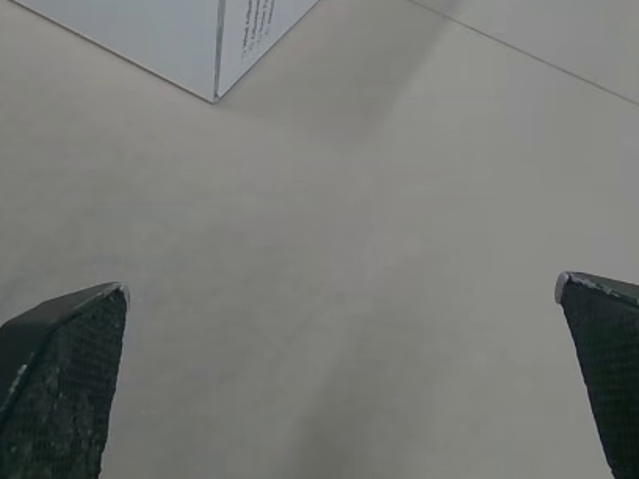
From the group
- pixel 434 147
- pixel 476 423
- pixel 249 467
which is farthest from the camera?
pixel 434 147

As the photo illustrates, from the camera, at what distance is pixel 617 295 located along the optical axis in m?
0.085

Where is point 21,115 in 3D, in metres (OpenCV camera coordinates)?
(-0.116, -0.048, 0.233)

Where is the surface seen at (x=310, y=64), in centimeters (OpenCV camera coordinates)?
(-0.4, -8.0, 28.3)

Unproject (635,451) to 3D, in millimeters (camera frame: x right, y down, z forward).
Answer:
(41, 28, 81)

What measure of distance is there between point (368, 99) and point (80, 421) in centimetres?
22.5

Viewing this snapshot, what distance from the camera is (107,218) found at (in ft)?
0.700

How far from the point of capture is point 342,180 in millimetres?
246

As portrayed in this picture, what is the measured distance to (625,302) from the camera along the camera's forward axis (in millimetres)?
82

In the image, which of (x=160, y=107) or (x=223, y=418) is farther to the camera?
(x=160, y=107)

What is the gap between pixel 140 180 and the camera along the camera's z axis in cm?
22.6

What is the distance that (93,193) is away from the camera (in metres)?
0.218

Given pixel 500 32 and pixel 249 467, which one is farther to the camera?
pixel 500 32

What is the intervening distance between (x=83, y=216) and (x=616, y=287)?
0.578 ft

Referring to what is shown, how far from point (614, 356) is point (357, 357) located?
0.120 metres

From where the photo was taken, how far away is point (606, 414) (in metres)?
0.088

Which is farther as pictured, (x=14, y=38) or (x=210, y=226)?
(x=14, y=38)

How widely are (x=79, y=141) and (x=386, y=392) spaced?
146 mm

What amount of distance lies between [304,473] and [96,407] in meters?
0.104

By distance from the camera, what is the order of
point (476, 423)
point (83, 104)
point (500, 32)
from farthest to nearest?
point (500, 32) > point (83, 104) > point (476, 423)

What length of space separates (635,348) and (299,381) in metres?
0.125

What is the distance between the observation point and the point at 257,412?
7.19 inches

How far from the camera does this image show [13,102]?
9.28 inches
